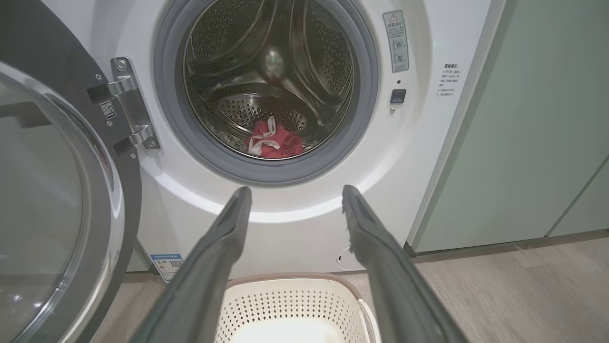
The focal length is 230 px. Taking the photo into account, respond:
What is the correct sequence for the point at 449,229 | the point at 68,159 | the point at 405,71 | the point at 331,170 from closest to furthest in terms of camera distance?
1. the point at 68,159
2. the point at 405,71
3. the point at 331,170
4. the point at 449,229

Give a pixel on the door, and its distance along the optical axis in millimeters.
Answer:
[53, 200], 240 millimeters

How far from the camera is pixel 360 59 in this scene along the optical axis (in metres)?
0.334

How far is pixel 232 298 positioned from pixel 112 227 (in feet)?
1.068

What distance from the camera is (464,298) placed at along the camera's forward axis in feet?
1.890

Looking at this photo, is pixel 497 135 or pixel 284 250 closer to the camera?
pixel 497 135

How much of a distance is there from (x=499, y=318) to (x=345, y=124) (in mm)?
603

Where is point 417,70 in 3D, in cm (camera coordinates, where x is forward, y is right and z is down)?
(34.8, 17.0, -14.1)

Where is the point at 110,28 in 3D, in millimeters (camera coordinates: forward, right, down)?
(279, -240, -169)

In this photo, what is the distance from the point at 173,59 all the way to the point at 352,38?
0.245 metres

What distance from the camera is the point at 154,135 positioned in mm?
366

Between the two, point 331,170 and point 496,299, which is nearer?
point 331,170

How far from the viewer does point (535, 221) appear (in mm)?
586

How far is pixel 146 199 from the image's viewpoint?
0.424 metres

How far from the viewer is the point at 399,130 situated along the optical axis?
40.2 centimetres

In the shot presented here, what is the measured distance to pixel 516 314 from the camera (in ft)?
1.766

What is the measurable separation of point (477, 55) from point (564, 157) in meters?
0.355

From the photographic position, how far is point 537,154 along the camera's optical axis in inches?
17.85
